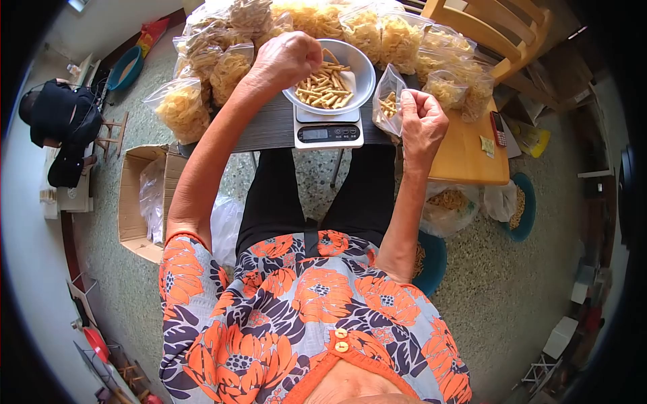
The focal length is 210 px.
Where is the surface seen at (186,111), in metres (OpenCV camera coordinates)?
(-0.250, -0.160, 0.302)

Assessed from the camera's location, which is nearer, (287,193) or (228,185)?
(287,193)

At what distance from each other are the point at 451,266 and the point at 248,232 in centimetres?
107.2

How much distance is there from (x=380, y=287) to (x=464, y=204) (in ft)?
2.385

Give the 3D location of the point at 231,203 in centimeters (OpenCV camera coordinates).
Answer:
(-38.8, 2.4, 84.4)

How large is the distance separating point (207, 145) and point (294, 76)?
13.7 cm

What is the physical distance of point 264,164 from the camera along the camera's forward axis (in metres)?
0.596

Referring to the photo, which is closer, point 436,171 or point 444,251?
point 436,171

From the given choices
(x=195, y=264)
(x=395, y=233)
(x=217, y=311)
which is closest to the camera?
(x=217, y=311)

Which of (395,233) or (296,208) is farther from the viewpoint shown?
(296,208)

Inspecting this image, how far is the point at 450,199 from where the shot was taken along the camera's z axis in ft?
2.557

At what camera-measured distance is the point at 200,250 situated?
0.712 ft

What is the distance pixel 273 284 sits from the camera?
0.284 metres

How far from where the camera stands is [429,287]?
2.869ft

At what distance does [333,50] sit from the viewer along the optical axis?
1.222 ft

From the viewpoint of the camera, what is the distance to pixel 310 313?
7.56 inches

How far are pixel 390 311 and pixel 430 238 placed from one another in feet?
2.494

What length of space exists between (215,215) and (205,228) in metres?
0.608

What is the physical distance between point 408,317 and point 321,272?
144 mm

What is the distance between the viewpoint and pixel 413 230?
0.998 feet

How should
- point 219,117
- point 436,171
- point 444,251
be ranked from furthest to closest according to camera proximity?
1. point 444,251
2. point 436,171
3. point 219,117

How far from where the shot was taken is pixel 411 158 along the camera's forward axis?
264 mm

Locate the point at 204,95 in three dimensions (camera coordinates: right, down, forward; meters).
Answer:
(-0.254, -0.223, 0.361)
